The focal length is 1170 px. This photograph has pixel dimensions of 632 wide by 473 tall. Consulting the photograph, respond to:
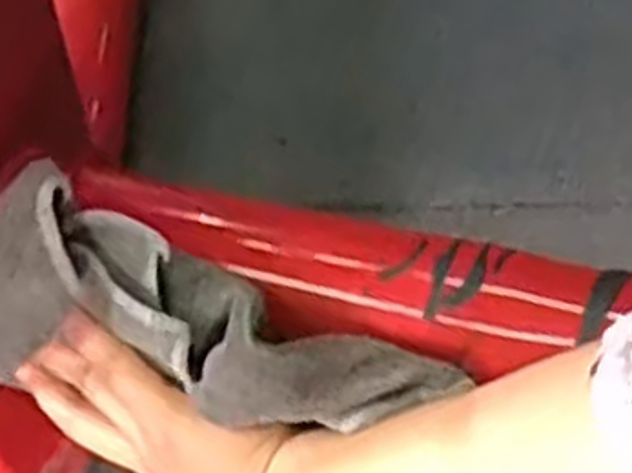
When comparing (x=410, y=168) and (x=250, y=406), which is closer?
(x=250, y=406)

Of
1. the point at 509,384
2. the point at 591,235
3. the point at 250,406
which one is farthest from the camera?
the point at 591,235

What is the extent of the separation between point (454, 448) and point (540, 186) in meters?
0.336

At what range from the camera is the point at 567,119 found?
0.709 m

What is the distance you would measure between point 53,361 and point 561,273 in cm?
20.2

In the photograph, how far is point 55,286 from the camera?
40.8cm

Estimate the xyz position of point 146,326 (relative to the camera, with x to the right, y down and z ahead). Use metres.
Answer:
(-0.059, 0.032, 0.418)

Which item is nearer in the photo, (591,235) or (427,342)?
(427,342)

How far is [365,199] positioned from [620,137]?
0.159 meters

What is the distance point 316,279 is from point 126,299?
0.241ft

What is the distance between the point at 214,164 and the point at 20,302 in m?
0.320

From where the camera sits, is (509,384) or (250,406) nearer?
(509,384)

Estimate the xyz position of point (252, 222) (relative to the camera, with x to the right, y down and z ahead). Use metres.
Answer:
(-0.025, -0.005, 0.470)

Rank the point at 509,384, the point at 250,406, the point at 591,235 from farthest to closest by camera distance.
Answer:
1. the point at 591,235
2. the point at 250,406
3. the point at 509,384

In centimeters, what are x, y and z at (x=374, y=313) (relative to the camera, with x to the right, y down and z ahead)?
(2.2, 2.9, 43.7)

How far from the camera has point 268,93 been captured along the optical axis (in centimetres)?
72.9

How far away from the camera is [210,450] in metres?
0.433

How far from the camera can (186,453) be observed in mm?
441

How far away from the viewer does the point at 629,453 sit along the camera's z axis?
30.7cm

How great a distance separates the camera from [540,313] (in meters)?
0.424

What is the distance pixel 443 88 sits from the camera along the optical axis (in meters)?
0.723

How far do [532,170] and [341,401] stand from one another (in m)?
0.318

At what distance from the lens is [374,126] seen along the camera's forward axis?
0.718 metres
